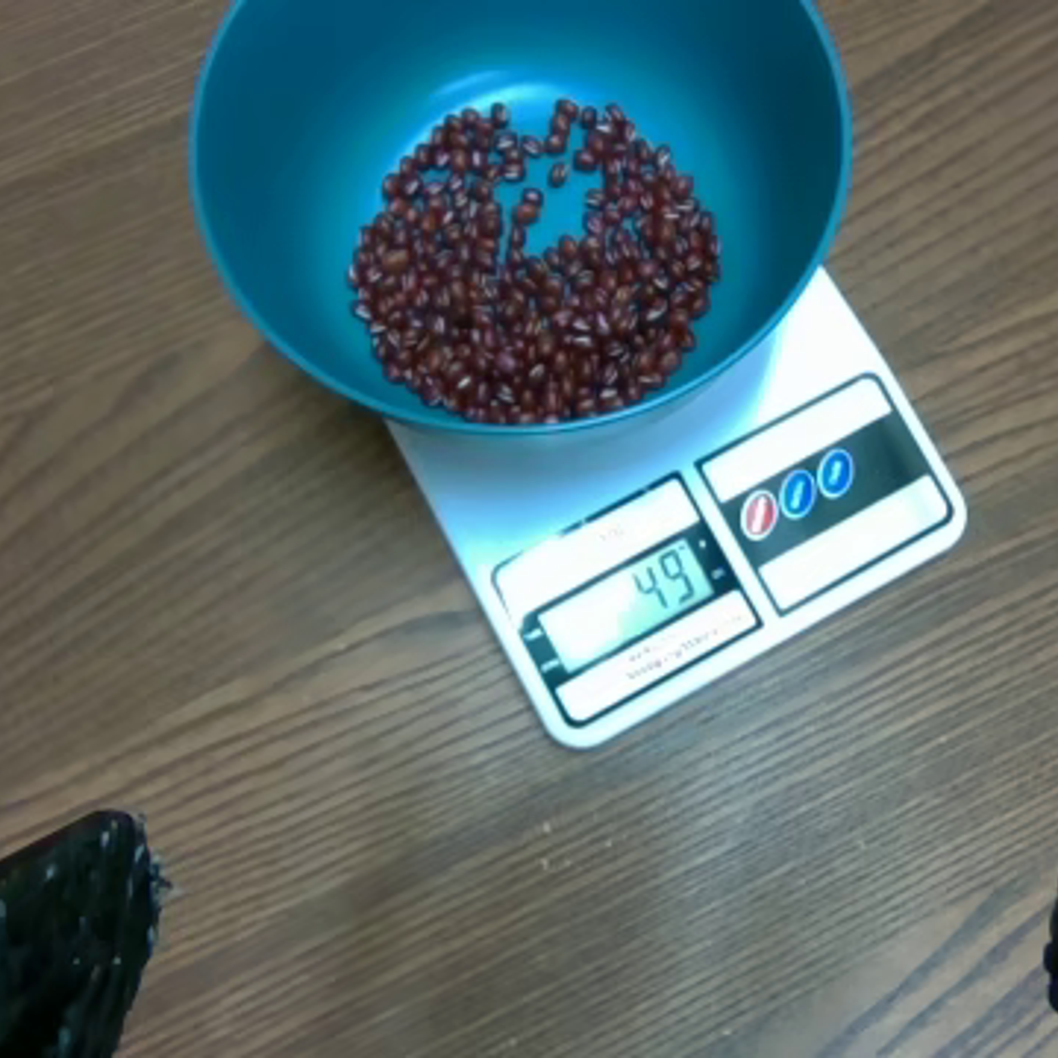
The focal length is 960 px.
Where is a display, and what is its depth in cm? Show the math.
Position in the image: (653, 589)
Edges: (554, 643), (701, 564)
Apparent size = sqrt((701 - 554)^2 + (643 - 564)^2) = 167 px
Real size ≈ 5.2 cm
Distance from the camera = focal length * real size / apparent size = 960 * 5.2 / 167 = 29.9 cm
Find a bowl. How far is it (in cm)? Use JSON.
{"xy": [333, 77], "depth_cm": 28.3}
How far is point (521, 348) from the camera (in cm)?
28.4
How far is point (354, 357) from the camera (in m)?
0.28
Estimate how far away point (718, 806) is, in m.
0.30
